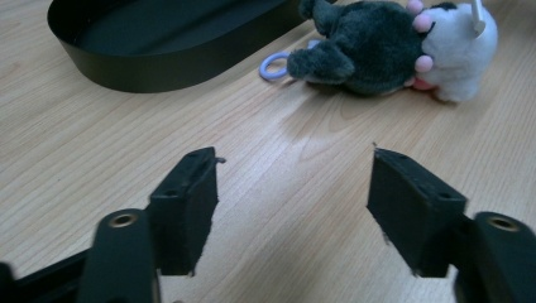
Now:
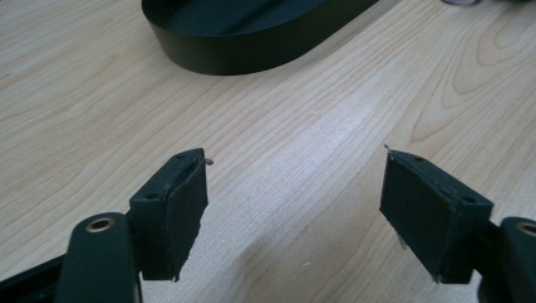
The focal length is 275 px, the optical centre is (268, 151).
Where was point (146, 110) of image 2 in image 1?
[47, 125]
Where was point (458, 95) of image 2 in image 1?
[343, 120]
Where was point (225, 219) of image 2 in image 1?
hidden
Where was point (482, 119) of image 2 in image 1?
[358, 142]
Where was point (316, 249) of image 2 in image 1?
[202, 262]
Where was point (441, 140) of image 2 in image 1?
[324, 160]
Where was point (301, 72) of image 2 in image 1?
[211, 93]
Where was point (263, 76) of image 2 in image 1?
[175, 95]
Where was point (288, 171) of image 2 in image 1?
hidden
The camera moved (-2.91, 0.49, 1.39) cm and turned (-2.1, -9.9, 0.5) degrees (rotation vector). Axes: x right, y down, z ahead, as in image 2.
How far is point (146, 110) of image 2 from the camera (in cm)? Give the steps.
Same point in image 1: (47, 125)
Lens distortion: small
With the camera's turn undone = (47, 125) rotated by (2.1, 9.9, -0.5) degrees = (115, 120)
Parallax in x = 115 − 146 = -31 px
Pixels from centre = 115 − 268 = -153 px
Depth = (focal length × move right − pixels from centre × move ahead) ÷ parallax = (275 × (-2.91) − (-153) × 1.39) ÷ (-31) = (-800.25 − (-212.67)) ÷ (-31) = -587.58 ÷ (-31) = 19.0 cm
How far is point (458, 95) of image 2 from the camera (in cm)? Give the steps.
Same point in image 1: (343, 120)
Lens distortion: small
With the camera's turn undone = (343, 120) rotated by (2.1, 9.9, -0.5) degrees = (397, 106)
Parallax in x = 397 − 458 = -61 px
Pixels from centre = 397 − 268 = 129 px
Depth = (focal length × move right − pixels from centre × move ahead) ÷ parallax = (275 × (-2.91) − 129 × 1.39) ÷ (-61) = (-800.25 − 179.31) ÷ (-61) = -979.56 ÷ (-61) = 16.1 cm
